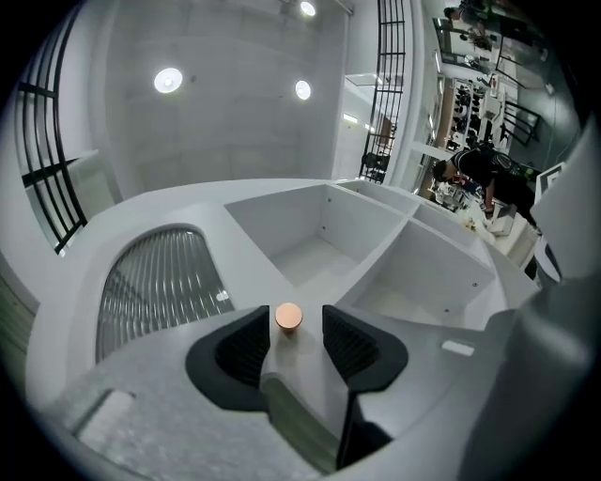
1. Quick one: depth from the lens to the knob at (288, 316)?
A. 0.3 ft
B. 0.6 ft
A. 0.3 ft
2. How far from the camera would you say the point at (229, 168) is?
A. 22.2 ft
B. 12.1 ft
B. 12.1 ft
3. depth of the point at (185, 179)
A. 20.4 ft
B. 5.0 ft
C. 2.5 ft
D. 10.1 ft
D. 10.1 ft
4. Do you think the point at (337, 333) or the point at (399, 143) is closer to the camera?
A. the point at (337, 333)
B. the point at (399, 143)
A. the point at (337, 333)
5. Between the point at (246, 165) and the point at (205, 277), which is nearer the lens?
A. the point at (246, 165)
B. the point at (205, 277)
B. the point at (205, 277)
